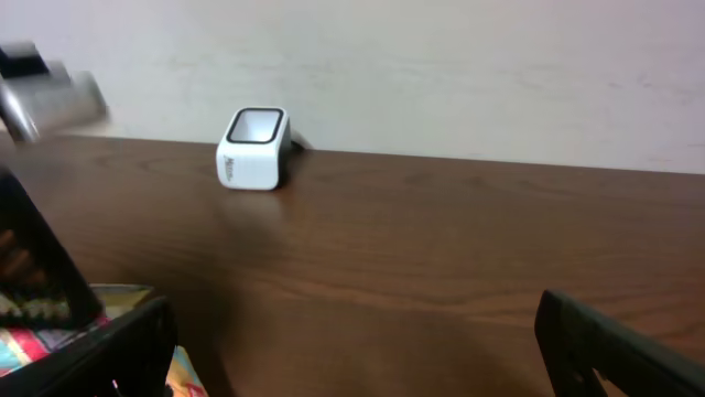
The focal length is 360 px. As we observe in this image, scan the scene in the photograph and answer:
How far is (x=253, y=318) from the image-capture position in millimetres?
304

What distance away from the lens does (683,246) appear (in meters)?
0.371

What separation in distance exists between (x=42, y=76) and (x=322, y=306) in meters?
0.244

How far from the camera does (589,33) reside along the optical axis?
461 millimetres

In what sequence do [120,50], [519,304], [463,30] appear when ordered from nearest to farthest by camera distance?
[519,304] → [463,30] → [120,50]

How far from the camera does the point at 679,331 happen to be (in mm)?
281

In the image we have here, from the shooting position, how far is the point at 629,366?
0.216ft

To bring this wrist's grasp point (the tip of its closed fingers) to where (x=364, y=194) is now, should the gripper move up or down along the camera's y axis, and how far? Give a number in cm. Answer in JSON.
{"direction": "up", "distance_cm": 3.8}

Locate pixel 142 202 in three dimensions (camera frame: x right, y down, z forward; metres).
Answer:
(-0.274, 0.007, 0.471)

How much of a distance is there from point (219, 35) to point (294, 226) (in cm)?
34.8

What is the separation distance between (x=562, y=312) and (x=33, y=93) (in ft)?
0.777

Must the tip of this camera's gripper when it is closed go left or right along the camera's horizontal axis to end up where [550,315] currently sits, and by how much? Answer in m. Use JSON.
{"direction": "right", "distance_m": 0.051}

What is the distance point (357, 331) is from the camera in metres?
0.289

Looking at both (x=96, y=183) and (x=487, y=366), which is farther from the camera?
(x=96, y=183)

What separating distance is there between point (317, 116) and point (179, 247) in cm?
30.6

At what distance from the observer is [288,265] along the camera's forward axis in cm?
36.0

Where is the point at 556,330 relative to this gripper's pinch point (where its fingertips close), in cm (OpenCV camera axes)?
(5.1, -0.2, -0.7)

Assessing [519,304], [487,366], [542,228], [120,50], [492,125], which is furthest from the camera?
[120,50]

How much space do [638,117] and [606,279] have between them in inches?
11.82

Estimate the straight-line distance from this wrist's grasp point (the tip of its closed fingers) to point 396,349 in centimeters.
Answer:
20.0

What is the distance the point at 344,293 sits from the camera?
326 mm

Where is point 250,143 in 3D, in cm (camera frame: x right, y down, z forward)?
(-13.2, -7.1, 48.0)

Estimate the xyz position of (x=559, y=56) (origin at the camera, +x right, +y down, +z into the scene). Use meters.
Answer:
(0.285, -0.190, 0.481)

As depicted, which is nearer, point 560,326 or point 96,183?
point 560,326

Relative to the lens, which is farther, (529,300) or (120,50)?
(120,50)

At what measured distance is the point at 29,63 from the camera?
0.581 feet

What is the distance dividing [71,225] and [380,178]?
0.398 meters
